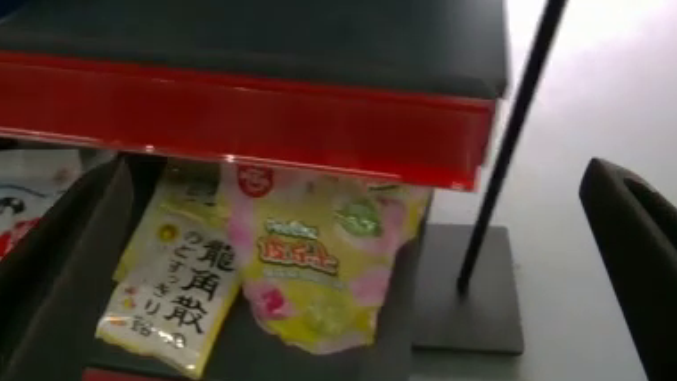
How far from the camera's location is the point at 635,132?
1355 millimetres

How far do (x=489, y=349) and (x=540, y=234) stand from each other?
285 mm

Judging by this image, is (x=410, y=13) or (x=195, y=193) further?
(x=195, y=193)

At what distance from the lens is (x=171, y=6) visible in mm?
267

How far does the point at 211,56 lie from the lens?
24.2 centimetres

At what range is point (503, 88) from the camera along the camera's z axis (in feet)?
0.774

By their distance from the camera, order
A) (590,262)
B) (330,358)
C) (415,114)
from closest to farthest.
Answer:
(415,114)
(330,358)
(590,262)

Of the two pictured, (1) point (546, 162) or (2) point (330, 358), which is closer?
(2) point (330, 358)

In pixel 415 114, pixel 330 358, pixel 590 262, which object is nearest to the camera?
pixel 415 114

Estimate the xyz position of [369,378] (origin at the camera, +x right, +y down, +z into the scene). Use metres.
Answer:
(0.030, 0.187, 0.579)

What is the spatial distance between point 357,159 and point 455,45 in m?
0.063

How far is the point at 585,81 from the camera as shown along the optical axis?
1444 millimetres

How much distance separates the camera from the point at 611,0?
1.608 metres

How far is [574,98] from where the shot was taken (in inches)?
55.55

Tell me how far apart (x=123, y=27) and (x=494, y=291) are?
98.1 centimetres

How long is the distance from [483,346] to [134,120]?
0.933 metres

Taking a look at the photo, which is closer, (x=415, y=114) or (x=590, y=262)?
(x=415, y=114)

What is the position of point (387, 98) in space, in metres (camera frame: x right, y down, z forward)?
(0.019, -0.037, 0.236)

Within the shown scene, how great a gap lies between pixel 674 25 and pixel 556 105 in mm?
449

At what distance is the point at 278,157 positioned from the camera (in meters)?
0.251

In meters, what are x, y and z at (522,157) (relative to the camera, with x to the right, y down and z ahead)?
(0.406, -0.072, 1.315)

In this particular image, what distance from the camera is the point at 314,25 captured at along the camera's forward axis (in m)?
0.257

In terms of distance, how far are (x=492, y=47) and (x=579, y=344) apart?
0.973 m
